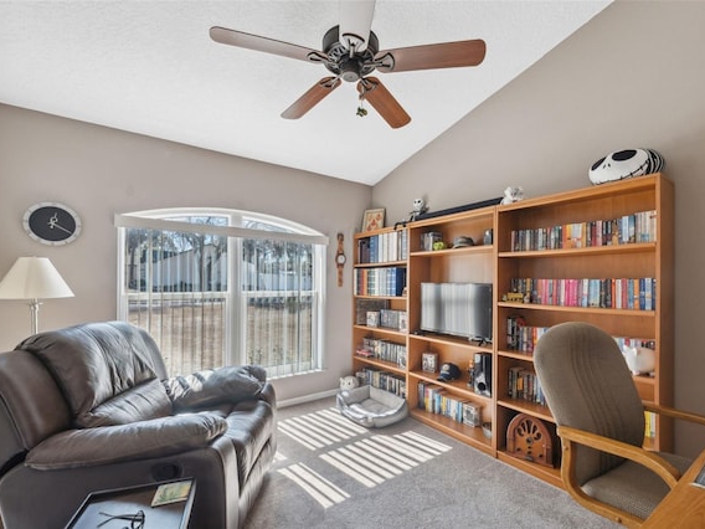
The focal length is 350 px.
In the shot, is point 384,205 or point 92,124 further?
point 384,205

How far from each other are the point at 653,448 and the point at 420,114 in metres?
2.85

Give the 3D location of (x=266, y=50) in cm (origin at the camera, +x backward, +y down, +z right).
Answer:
(-160, -97, -39)

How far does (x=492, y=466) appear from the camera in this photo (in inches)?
96.4

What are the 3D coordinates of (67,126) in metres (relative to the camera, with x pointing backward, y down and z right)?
(-2.66, -1.03, -2.11)

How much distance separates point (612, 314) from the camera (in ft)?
7.26

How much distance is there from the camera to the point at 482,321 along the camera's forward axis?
280 cm

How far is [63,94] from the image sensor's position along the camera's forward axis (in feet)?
7.86

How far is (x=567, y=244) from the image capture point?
7.59 feet

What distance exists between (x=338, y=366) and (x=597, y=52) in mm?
3619

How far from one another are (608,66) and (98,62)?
3.26 m

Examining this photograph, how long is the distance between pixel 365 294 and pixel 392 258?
0.61 meters

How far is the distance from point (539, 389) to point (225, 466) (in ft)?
7.03

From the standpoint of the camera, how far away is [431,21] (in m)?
2.12

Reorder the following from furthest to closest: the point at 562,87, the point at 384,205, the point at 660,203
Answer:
the point at 384,205 > the point at 562,87 > the point at 660,203

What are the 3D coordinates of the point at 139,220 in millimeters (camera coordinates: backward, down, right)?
(-2885, -358, -1720)

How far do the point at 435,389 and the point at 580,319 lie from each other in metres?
1.45

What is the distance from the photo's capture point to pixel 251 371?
2.45 m

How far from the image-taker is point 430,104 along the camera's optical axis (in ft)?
9.66

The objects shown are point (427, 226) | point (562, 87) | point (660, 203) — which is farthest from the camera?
point (427, 226)

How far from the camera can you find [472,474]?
2.34 m

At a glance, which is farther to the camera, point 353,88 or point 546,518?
point 353,88

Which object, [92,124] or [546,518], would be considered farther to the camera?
[92,124]
